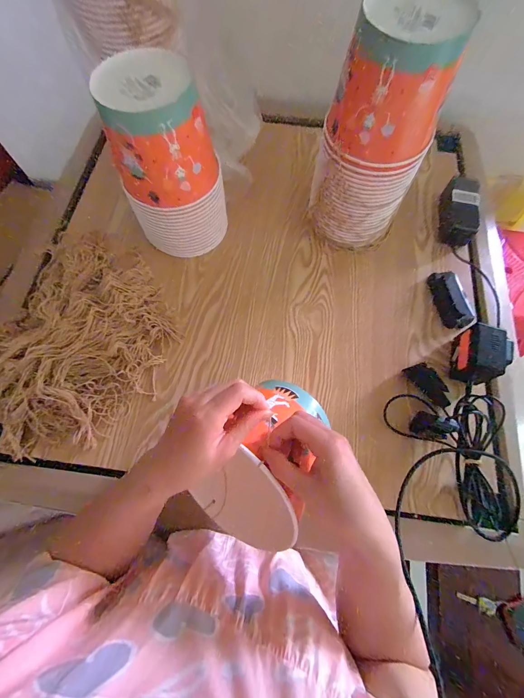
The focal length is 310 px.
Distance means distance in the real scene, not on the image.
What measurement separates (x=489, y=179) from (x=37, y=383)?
126.5cm

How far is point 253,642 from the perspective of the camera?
26.5cm

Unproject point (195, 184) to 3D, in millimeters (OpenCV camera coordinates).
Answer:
(-99, -247, 459)

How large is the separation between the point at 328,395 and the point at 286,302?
180 mm

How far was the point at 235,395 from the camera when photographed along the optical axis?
0.262 metres

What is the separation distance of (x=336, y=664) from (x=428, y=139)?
0.639 meters

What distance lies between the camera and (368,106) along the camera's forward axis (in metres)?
0.391

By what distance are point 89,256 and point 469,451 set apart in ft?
2.276

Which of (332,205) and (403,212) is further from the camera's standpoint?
(403,212)

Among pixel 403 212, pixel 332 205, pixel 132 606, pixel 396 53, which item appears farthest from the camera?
pixel 403 212

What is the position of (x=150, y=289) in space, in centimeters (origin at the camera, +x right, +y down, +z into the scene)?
(-19.9, -10.6, 54.8)

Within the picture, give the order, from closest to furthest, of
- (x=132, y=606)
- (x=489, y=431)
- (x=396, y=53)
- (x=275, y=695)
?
1. (x=275, y=695)
2. (x=132, y=606)
3. (x=396, y=53)
4. (x=489, y=431)

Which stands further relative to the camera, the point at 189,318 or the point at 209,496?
the point at 189,318

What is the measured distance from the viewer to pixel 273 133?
0.676 m

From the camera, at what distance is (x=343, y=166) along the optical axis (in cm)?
46.4

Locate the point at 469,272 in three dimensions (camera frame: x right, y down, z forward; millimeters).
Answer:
(399, -147, 591)

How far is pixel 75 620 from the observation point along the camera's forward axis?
0.843ft

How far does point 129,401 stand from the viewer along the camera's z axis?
19.18 inches

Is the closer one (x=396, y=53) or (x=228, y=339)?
(x=396, y=53)

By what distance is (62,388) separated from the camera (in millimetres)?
453

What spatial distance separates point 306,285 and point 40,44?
3.301 feet

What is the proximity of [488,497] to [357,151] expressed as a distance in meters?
0.522

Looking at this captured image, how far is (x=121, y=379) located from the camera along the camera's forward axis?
0.489 meters
